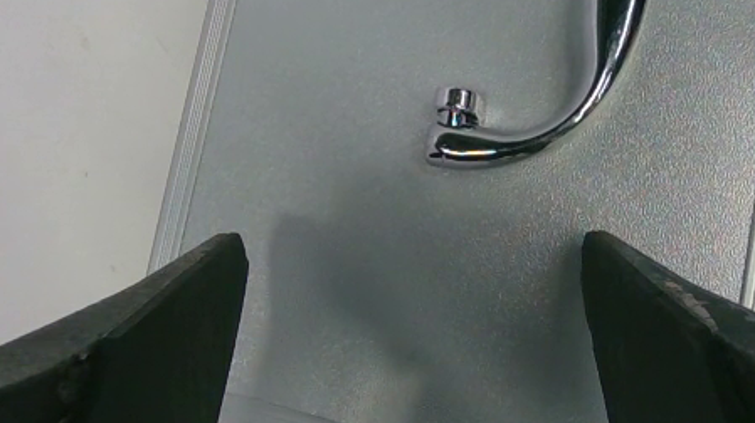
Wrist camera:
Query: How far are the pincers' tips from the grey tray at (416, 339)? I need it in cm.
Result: About 2.5 cm
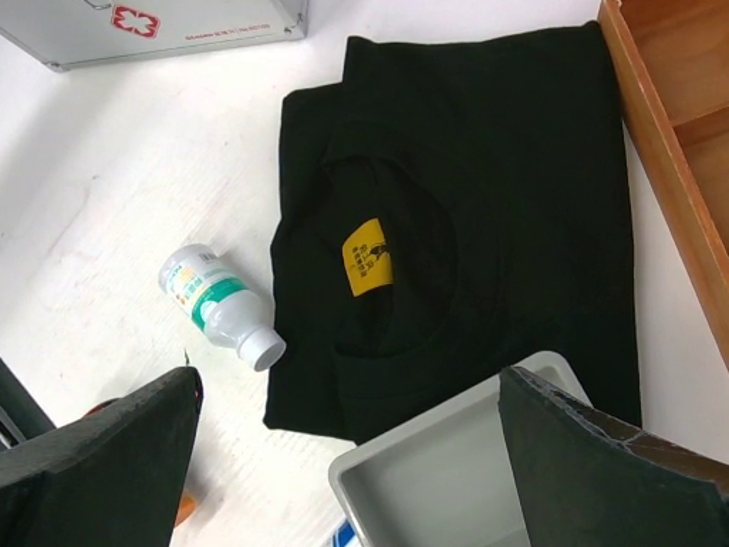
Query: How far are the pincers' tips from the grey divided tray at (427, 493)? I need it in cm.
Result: About 20.5 cm
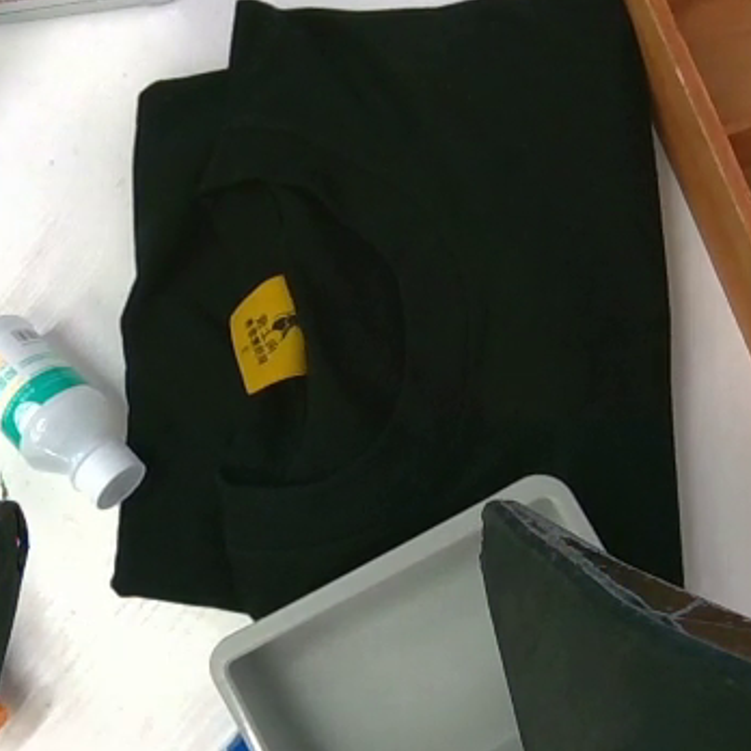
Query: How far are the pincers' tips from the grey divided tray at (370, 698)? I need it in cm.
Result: About 20.6 cm
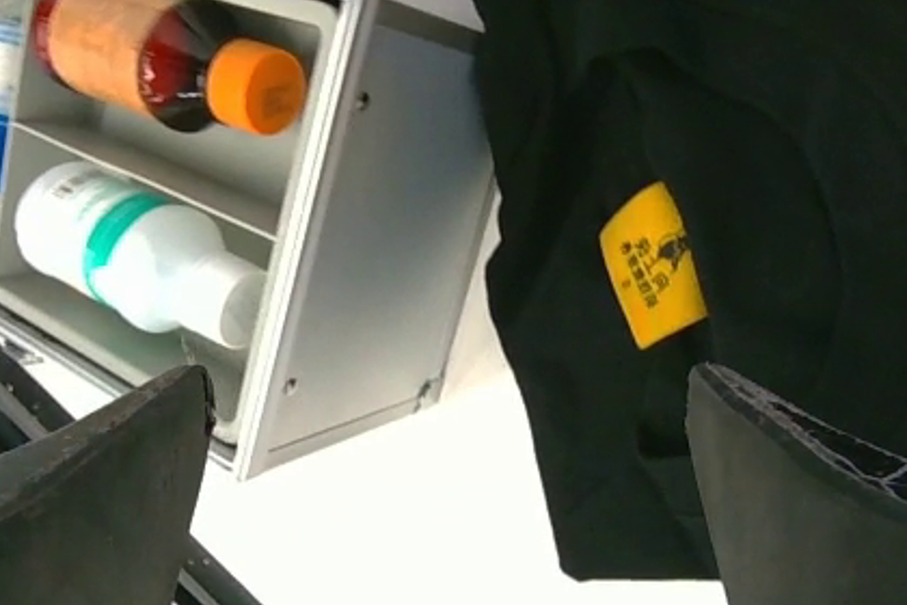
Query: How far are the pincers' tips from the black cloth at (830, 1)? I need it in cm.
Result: About 18.4 cm
